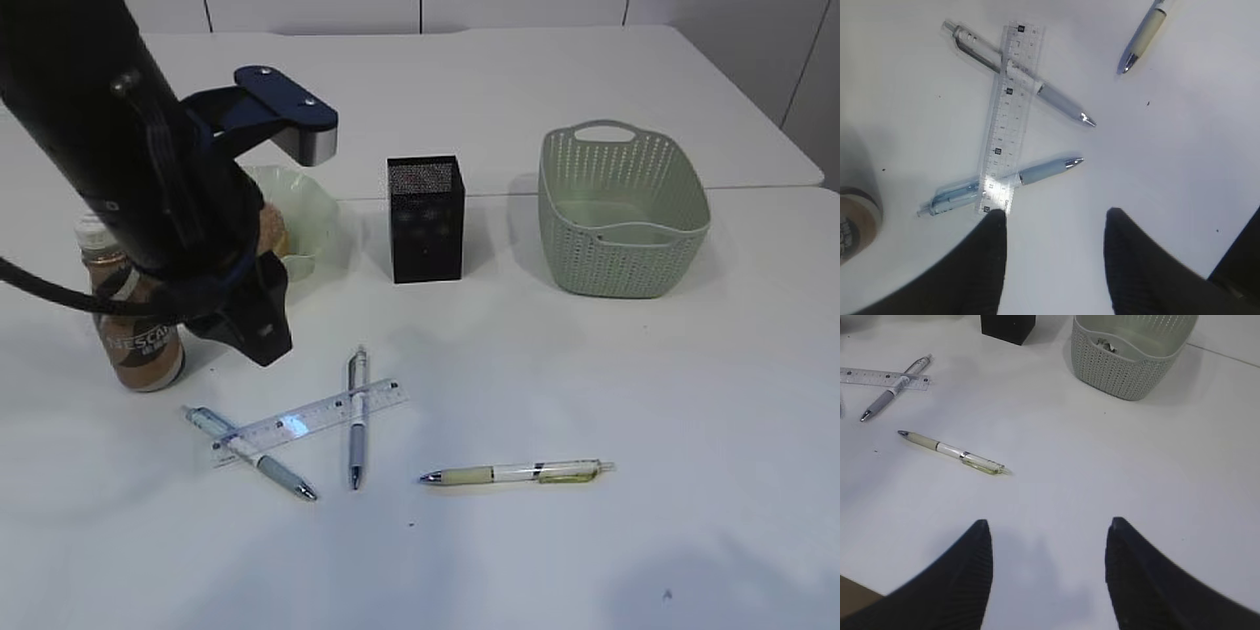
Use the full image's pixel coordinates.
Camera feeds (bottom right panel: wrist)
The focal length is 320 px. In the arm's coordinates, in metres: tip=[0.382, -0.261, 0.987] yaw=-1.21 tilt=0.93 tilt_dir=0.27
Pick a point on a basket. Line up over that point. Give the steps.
Basket: pixel (1128, 354)
Spot straight below the gripper: (1019, 595)
Gap right in the image ≈ 0.131 m
Gap up in the image ≈ 0.283 m
Image right, in the arm's axes = (cos(yaw), sin(yaw)) = (cos(-1.21), sin(-1.21)) = (0.353, -0.936)
Image up, in the arm's axes = (-sin(yaw), cos(yaw)) = (0.936, 0.353)
Move = gap right × image right + gap up × image up = 0.131 × (0.353, -0.936) + 0.283 × (0.936, 0.353) = (0.311, -0.023) m
New position = tip + move = (0.382, -0.261) + (0.311, -0.023) = (0.693, -0.284) m
Length of the move = √(0.311² + (-0.023)²) = 0.312 m
Lined up before the move (within 0.02 m)? 0.312 ≥ 0.02, so no
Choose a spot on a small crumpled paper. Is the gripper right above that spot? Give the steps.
Small crumpled paper: pixel (1106, 343)
Spot straight below the gripper: (1019, 595)
Gap right in the image ≈ 0.102 m
Gap up in the image ≈ 0.297 m
Image right, in the arm's axes = (cos(yaw), sin(yaw)) = (cos(-1.21), sin(-1.21)) = (0.353, -0.936)
Image up, in the arm's axes = (-sin(yaw), cos(yaw)) = (0.936, 0.353)
Move = gap right × image right + gap up × image up = 0.102 × (0.353, -0.936) + 0.297 × (0.936, 0.353) = (0.314, 0.009) m
New position = tip + move = (0.382, -0.261) + (0.314, 0.009) = (0.696, -0.252) m
Length of the move = √(0.314² + 0.009²) = 0.314 m
Lined up (within 0.02 m)? 0.314 ≥ 0.02, so no
